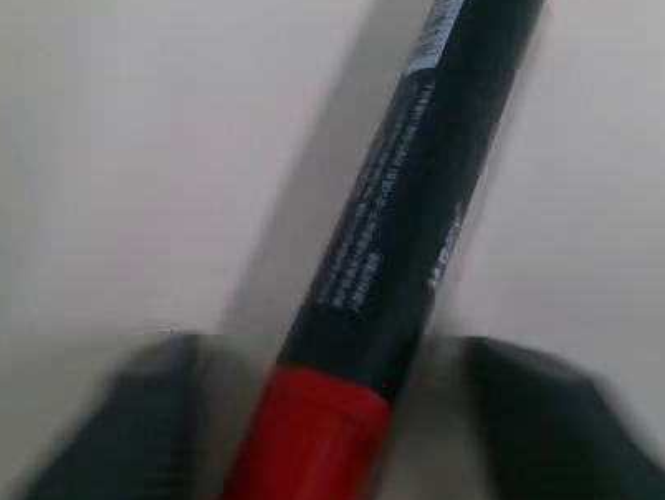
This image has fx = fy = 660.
| the red marker at (386, 267) z distance from camera | 0.09 meters. |
